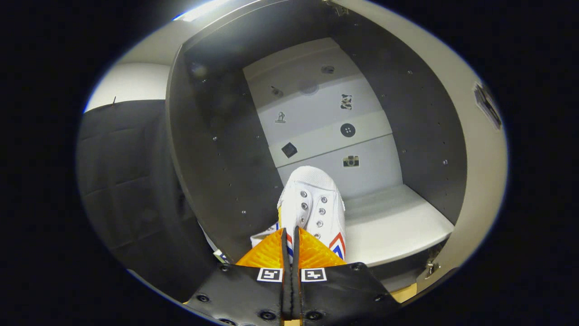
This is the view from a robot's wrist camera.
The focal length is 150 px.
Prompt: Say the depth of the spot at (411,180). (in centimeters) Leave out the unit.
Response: 26.9

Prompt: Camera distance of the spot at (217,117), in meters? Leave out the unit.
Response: 0.248

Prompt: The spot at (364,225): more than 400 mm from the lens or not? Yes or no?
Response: No

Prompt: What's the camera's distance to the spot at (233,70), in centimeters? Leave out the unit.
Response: 34.3

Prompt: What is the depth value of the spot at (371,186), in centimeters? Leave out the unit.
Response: 35.5

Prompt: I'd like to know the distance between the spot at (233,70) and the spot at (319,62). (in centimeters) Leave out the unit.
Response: 27.1

